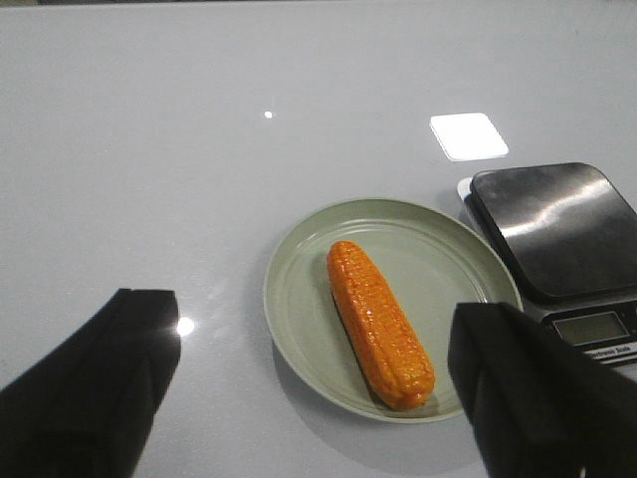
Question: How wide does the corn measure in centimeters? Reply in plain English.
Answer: roughly 4.1 centimeters

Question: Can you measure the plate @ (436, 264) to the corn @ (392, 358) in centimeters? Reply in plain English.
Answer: It's about 12.4 centimeters.

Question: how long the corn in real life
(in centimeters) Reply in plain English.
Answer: I'd say 13.0 centimeters.

